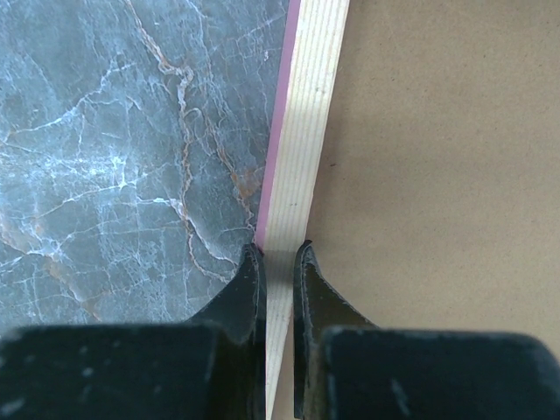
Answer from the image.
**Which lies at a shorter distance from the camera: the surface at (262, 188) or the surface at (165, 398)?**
The surface at (165, 398).

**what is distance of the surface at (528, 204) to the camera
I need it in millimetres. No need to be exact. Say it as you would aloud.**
One hundred seventy-one millimetres.

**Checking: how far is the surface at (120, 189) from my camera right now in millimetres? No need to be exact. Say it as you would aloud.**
One hundred forty-one millimetres.

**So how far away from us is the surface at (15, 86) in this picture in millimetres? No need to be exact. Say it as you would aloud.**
One hundred twenty-four millimetres.

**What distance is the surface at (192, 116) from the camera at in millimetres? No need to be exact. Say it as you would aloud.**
One hundred thirty-seven millimetres.

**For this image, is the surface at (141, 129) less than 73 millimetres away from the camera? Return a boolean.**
False

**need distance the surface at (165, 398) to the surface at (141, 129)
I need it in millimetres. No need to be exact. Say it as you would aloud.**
One hundred twenty millimetres.

